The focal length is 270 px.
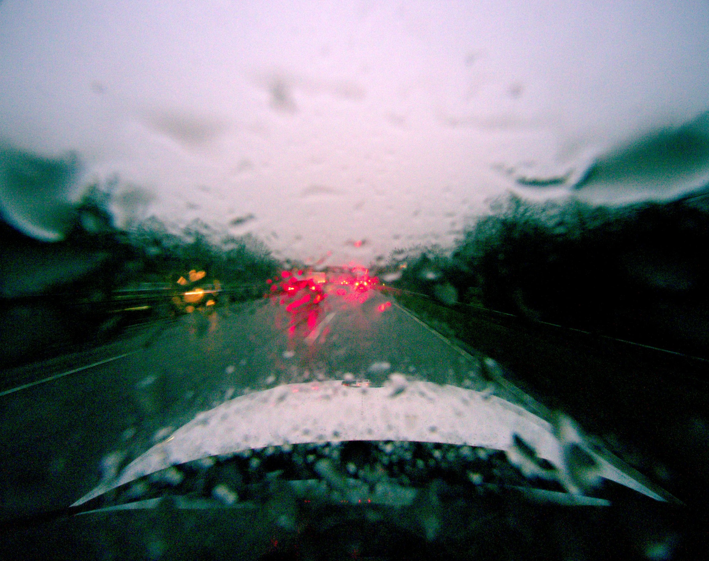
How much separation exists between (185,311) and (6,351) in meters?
7.28

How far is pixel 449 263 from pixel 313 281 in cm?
1403

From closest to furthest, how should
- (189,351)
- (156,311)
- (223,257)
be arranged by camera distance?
(189,351)
(156,311)
(223,257)

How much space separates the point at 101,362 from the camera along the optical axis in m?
5.17

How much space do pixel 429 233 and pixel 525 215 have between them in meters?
6.82

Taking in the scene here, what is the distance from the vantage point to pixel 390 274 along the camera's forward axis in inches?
867

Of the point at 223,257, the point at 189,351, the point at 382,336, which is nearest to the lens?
the point at 189,351

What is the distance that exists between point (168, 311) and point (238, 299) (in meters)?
9.62

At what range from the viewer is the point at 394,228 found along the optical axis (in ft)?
71.0

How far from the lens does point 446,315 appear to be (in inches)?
418

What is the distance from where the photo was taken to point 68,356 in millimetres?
5636

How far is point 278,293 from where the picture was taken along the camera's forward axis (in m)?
14.8

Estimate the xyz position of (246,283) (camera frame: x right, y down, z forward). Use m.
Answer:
(-9.65, 0.42, 22.58)

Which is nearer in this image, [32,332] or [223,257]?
[32,332]

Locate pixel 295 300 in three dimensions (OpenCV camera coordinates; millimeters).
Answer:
(-3641, 1221, 15009)

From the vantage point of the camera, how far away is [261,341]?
667 centimetres

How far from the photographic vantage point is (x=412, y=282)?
21.8m

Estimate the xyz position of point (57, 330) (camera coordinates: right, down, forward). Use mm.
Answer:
(-9382, 1573, 8228)

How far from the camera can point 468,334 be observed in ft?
23.1

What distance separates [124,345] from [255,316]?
1656 cm

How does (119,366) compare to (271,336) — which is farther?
(271,336)

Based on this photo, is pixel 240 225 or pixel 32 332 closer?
pixel 32 332

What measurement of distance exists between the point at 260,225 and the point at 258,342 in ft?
59.2
